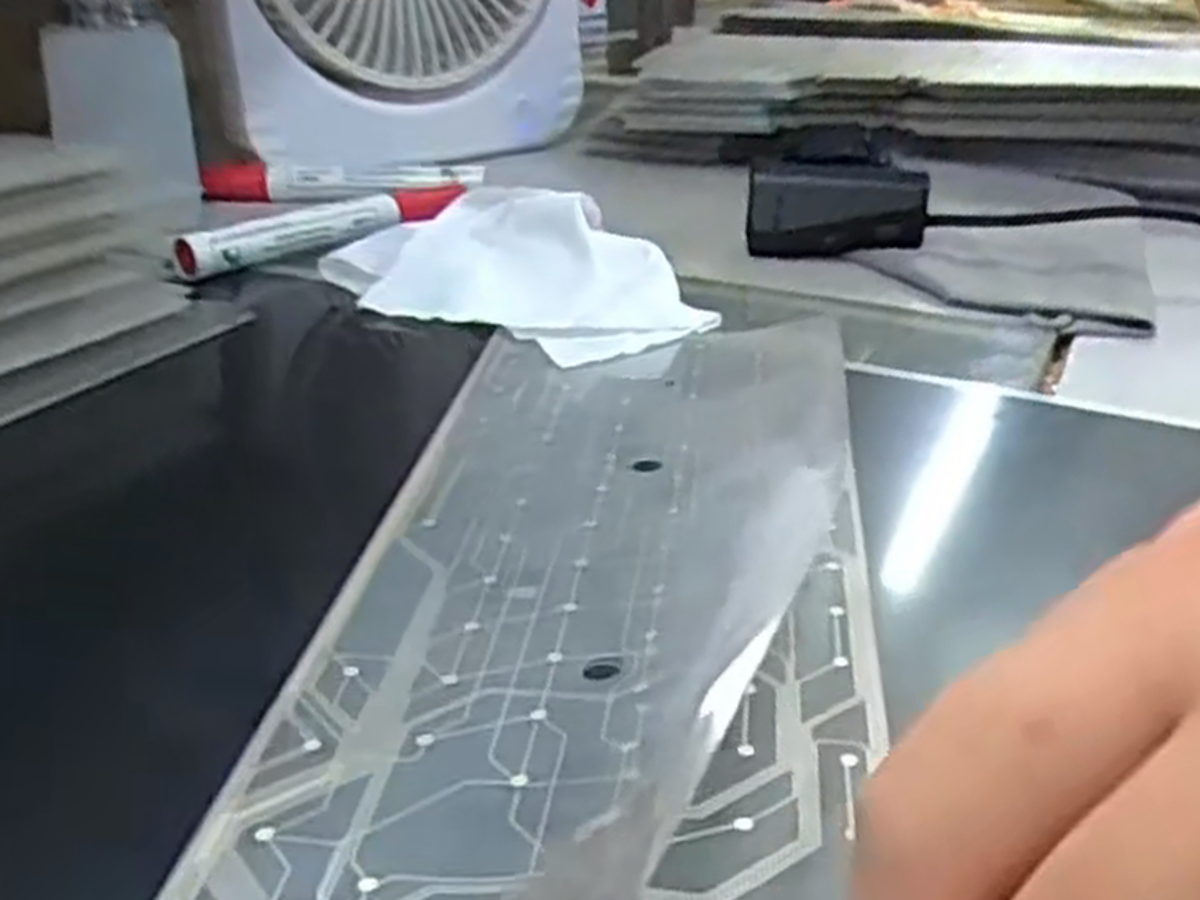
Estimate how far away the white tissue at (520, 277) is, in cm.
42.4
